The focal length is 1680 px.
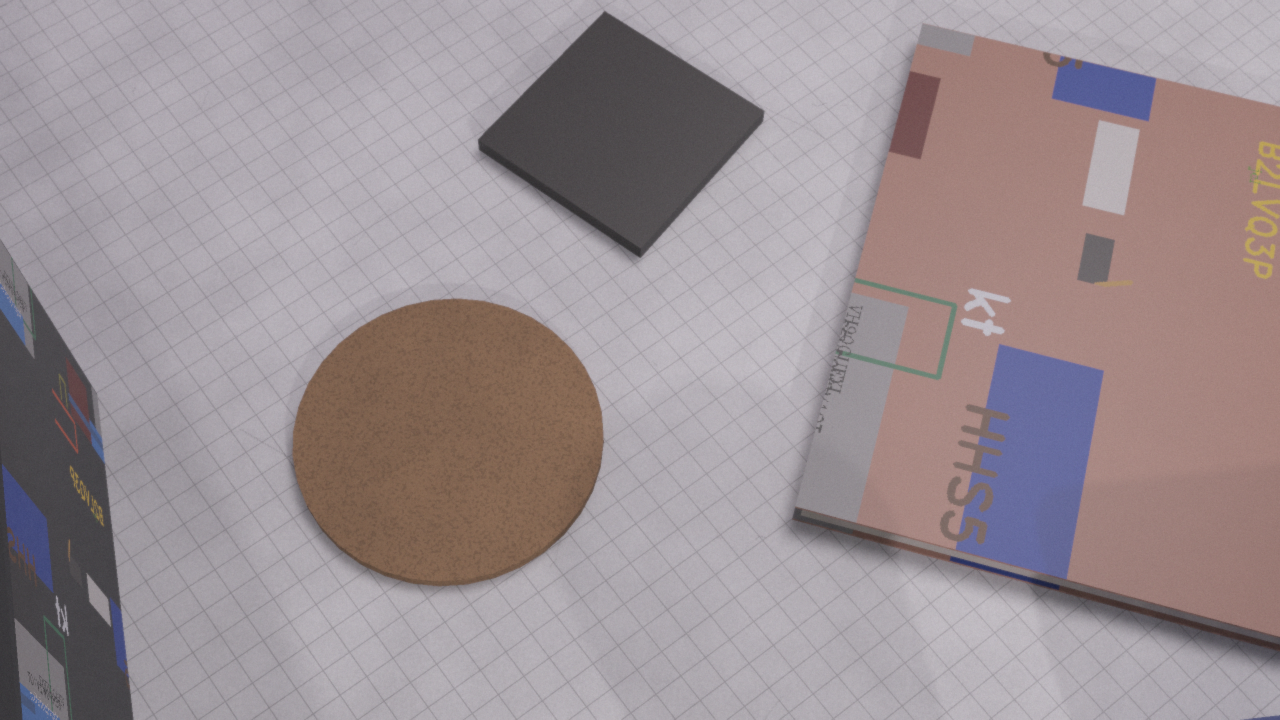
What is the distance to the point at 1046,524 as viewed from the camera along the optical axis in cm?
44.8

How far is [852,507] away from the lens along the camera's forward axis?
450 mm

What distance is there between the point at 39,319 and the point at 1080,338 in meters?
0.28

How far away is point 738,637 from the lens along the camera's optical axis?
1.453 feet

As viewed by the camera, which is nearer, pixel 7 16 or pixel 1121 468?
pixel 1121 468

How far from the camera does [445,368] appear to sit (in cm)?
47.3

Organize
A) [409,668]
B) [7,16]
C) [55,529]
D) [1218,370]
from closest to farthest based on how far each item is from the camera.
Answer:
[55,529], [409,668], [1218,370], [7,16]

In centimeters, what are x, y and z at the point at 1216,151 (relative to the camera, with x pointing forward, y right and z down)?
(50.4, 17.3, -6.3)

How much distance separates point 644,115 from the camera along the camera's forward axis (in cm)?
51.2

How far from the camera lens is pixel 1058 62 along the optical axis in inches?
20.40

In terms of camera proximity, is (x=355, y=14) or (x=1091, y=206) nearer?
(x=1091, y=206)

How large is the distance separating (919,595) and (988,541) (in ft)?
0.08

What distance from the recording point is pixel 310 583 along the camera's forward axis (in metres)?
0.45

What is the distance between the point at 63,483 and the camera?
16.07 inches

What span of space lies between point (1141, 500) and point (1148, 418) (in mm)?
25

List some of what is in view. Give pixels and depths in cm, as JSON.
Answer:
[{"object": "tile", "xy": [621, 132], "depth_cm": 50.9}]

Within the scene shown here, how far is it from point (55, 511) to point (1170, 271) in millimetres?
310

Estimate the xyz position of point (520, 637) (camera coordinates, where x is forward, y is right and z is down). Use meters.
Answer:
(0.442, -0.031, 0.073)
